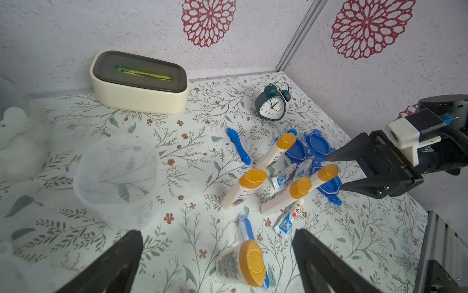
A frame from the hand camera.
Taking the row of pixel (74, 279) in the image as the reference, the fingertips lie above it.
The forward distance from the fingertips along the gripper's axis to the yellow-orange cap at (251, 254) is 5.0 centimetres.
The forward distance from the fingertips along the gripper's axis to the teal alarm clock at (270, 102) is 42.0 centimetres.
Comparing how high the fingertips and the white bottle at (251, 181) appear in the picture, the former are lower.
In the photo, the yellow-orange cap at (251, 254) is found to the right of the gripper.
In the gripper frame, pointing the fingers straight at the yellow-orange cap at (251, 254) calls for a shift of 3.2 centimetres right and 9.8 centimetres down.
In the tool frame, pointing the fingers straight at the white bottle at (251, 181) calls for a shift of 4.1 centimetres right and 6.5 centimetres down.
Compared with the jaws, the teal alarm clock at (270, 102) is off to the right.
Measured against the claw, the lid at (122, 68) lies left.
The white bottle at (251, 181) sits 24.0 centimetres from the camera.
